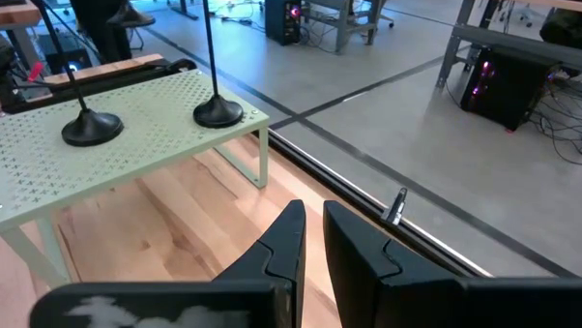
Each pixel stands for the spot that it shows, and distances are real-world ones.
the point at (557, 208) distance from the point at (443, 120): 0.95 m
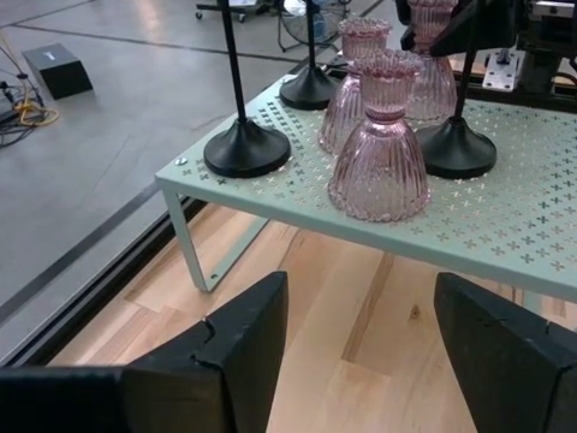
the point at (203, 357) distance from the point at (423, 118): 0.32 m
